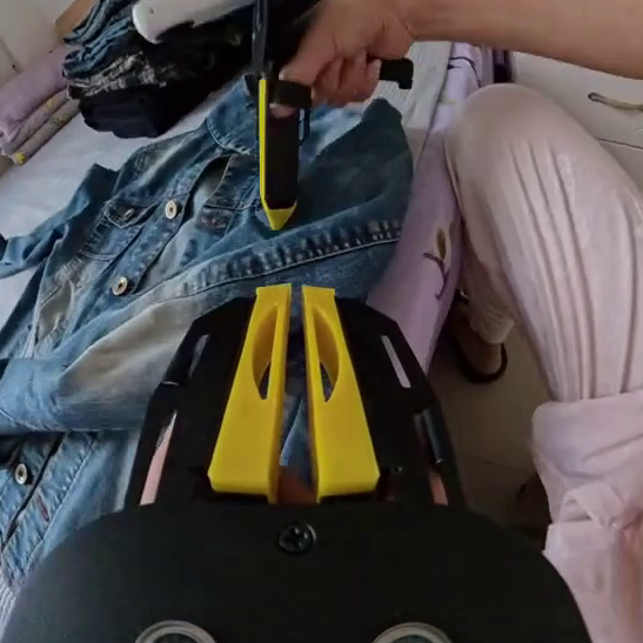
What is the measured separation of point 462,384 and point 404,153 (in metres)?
0.59

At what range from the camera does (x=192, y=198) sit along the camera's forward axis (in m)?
0.39

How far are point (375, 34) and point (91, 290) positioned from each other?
0.41 metres

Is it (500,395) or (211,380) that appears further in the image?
(500,395)

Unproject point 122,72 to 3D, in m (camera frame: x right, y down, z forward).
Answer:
(-0.456, -0.558, 0.529)

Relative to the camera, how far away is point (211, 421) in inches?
2.92

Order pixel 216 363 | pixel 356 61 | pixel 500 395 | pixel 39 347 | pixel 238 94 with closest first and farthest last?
pixel 216 363 < pixel 356 61 < pixel 39 347 < pixel 238 94 < pixel 500 395

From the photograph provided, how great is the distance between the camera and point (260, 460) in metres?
0.07

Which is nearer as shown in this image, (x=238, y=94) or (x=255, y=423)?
(x=255, y=423)

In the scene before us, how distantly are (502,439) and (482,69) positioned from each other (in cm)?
75.8

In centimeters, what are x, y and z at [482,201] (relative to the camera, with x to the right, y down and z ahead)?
(16.2, -11.5, 29.3)

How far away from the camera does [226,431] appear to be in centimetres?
7.2

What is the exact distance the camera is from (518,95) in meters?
0.24

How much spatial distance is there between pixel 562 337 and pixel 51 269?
0.64 m

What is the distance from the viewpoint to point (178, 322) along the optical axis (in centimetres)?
23.5

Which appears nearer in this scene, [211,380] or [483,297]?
[211,380]

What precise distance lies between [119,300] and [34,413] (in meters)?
0.16

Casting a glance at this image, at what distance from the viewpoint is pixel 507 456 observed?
2.063 ft

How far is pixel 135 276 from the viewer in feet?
1.12

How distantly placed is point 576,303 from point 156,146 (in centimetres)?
68.3

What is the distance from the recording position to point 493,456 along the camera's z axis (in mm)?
637

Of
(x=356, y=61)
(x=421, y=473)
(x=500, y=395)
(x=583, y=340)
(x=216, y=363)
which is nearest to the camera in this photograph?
(x=421, y=473)

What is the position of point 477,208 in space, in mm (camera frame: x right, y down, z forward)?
(163, -112, 307)
